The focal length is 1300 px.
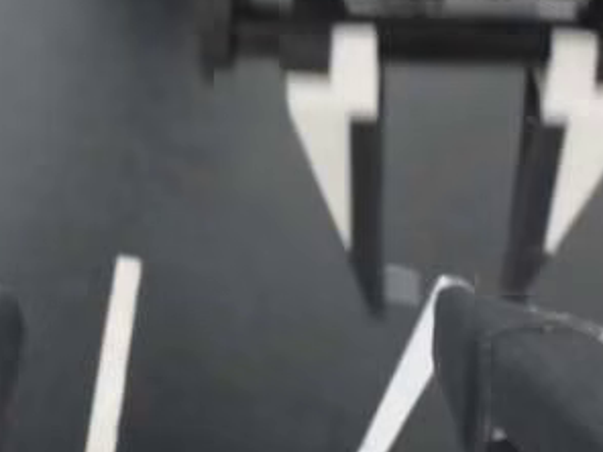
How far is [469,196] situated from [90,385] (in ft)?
0.623

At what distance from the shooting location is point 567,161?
12.94 inches

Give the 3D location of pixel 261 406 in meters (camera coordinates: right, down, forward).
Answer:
(-0.014, 0.063, 0.455)

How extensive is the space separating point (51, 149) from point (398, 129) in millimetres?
152

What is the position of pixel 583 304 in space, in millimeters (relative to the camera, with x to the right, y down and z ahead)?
(113, 31, 523)

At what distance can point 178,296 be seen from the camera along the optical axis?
47.9cm

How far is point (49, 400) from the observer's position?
0.436m

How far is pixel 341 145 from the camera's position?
0.337 metres

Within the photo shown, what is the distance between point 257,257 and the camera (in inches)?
19.69

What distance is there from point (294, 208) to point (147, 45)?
10.6 centimetres

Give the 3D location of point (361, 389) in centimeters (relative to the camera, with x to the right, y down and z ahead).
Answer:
(2.2, 5.9, 46.9)

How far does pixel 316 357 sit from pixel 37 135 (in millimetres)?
145

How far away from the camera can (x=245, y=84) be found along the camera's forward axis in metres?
0.565

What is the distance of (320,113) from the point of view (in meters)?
0.335

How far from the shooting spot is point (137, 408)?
1.452 ft

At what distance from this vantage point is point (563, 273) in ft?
1.744

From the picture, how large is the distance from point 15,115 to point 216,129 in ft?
0.272

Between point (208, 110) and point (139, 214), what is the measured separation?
6.9 centimetres
